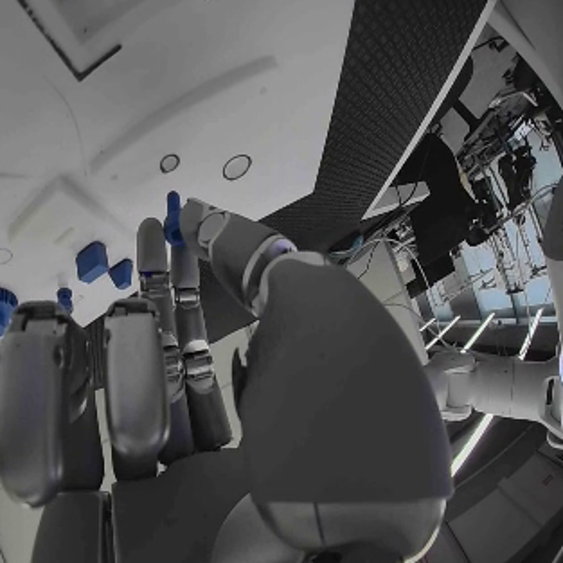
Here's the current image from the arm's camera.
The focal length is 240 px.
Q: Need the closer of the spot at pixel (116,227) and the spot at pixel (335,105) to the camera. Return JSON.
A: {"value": "spot at pixel (116,227)"}
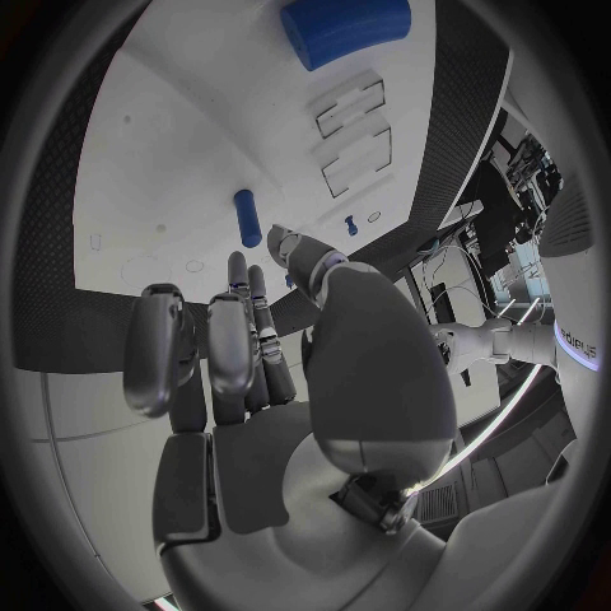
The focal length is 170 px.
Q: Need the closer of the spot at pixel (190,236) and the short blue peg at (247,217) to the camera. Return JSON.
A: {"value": "short blue peg at (247,217)"}
